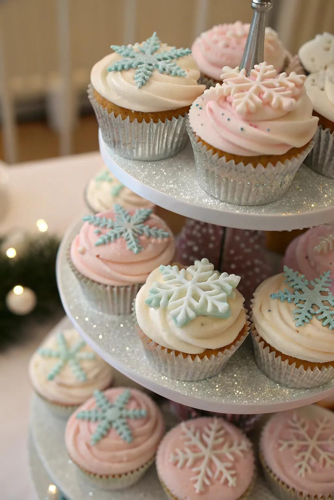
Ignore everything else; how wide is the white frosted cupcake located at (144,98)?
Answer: around 0.076m
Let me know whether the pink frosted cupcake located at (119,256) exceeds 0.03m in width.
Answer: yep
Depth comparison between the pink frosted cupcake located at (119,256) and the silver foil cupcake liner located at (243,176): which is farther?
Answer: the pink frosted cupcake
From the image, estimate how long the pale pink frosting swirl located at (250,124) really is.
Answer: around 0.068m
